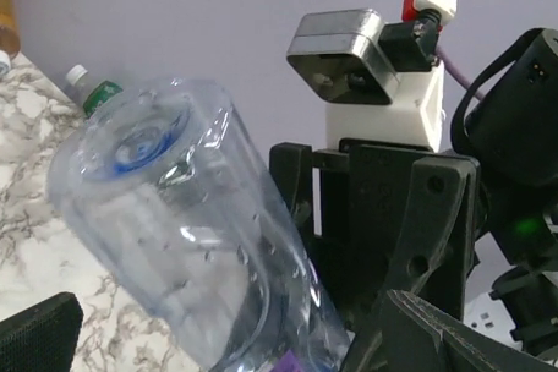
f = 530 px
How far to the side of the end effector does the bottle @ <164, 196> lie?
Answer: left 0.015m
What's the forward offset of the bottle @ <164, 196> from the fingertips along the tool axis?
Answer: 0.011m
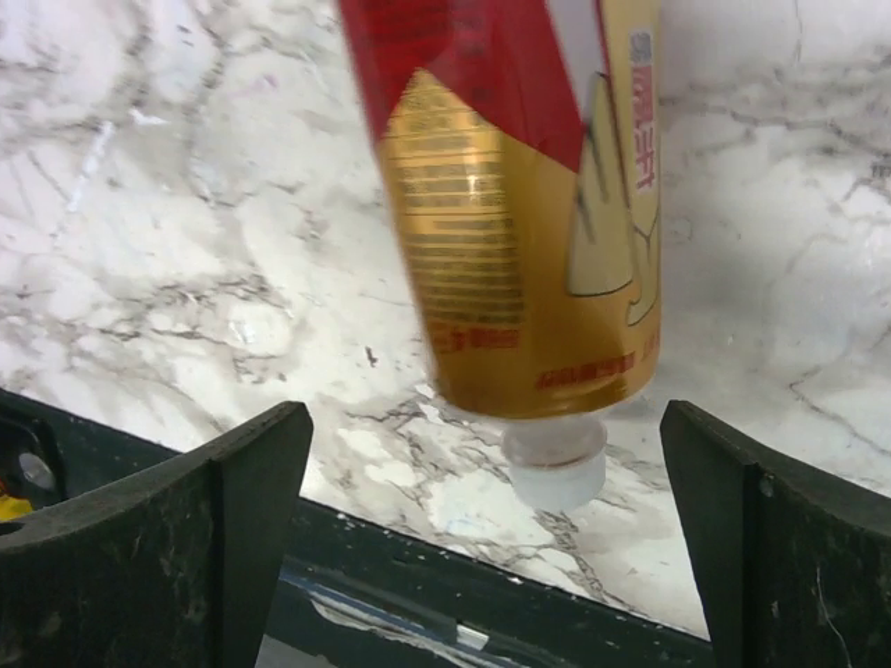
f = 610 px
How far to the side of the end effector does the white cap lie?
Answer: right 0.019m
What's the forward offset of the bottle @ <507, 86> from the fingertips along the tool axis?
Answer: 0.028m
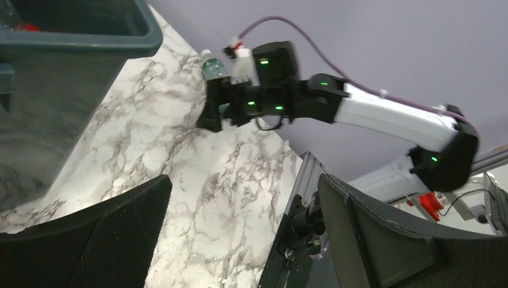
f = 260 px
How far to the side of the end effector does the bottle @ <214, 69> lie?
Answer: left 0.072m
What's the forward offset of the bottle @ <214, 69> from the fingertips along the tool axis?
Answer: 0.359m
